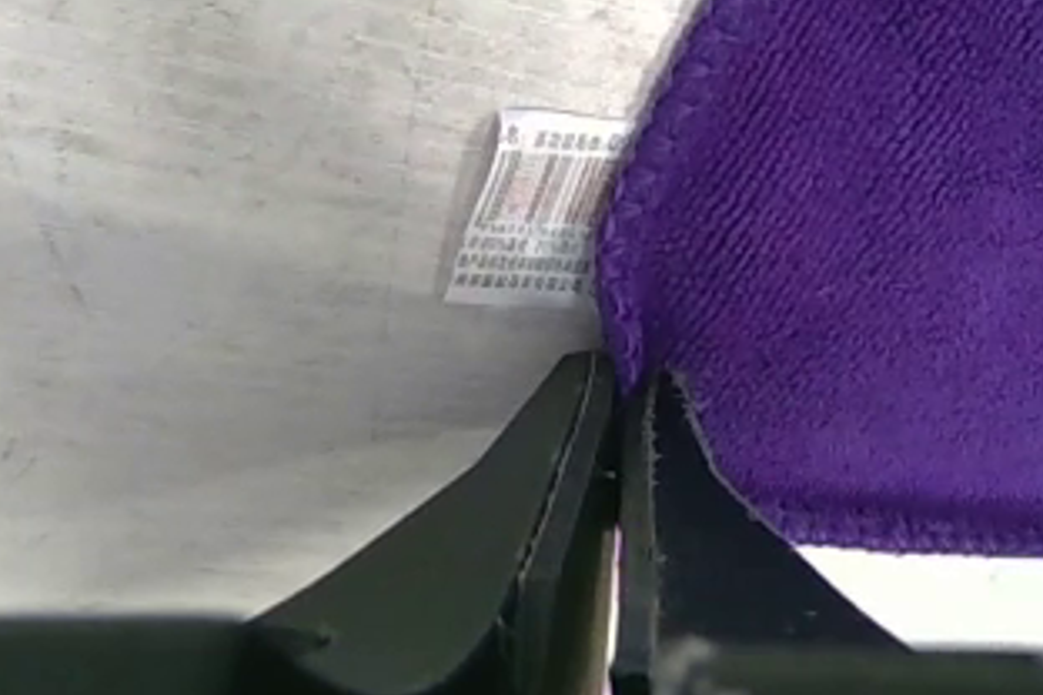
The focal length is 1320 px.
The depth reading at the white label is 14 centimeters.
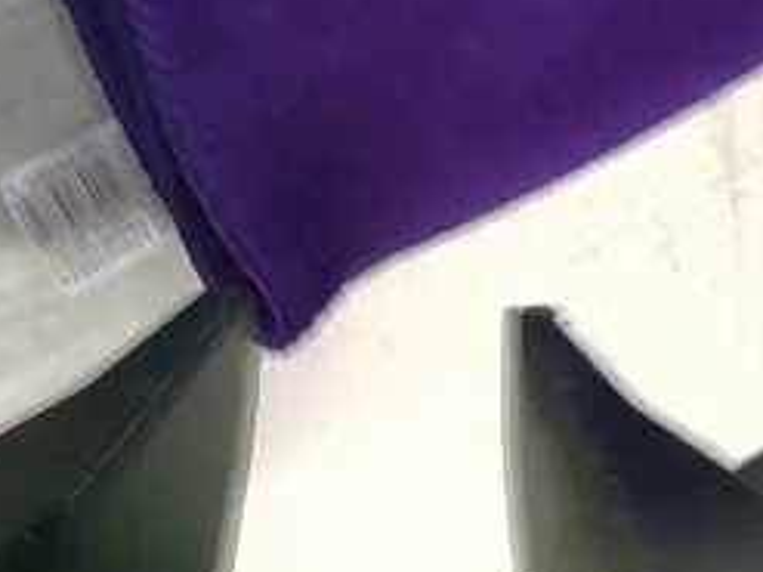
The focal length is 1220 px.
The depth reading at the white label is 19 centimeters.
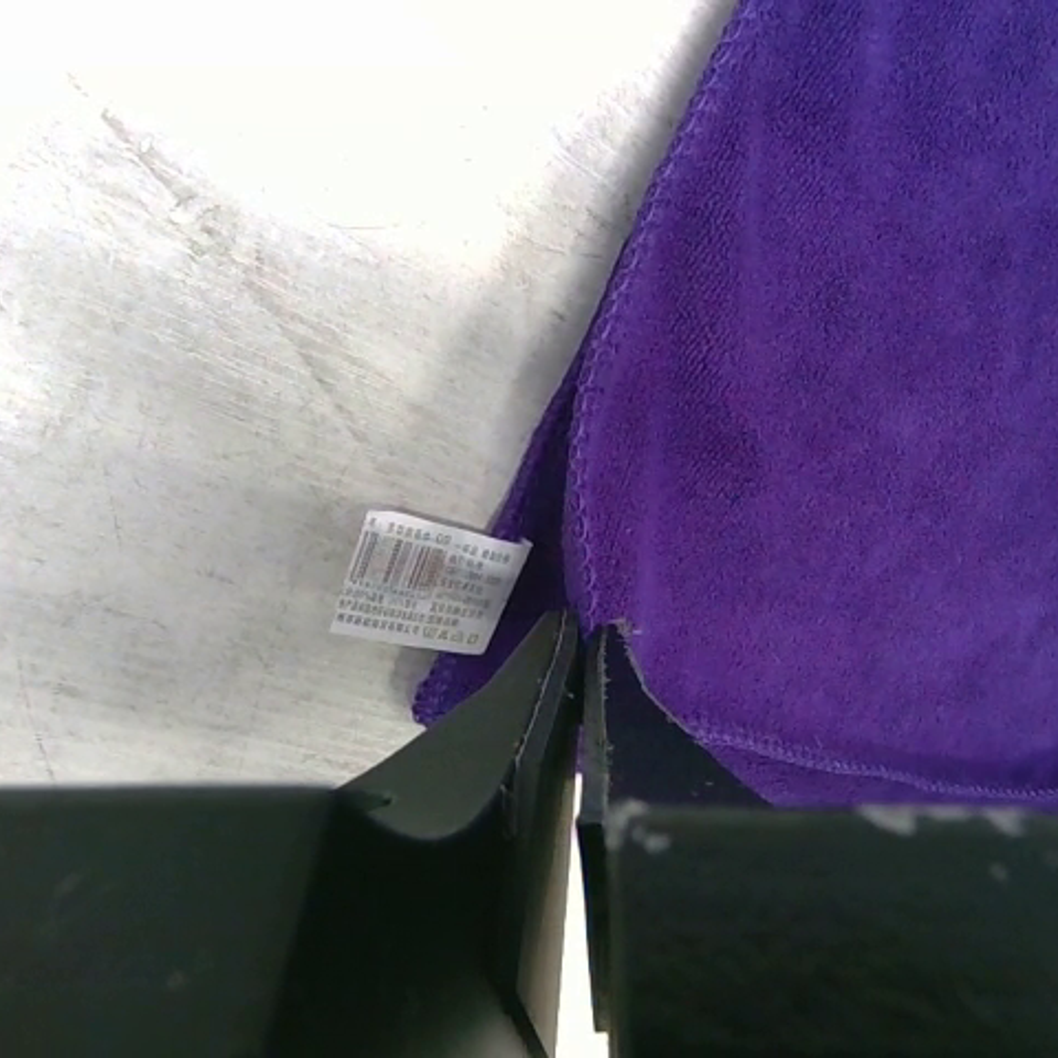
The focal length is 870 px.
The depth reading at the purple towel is 20 centimeters.
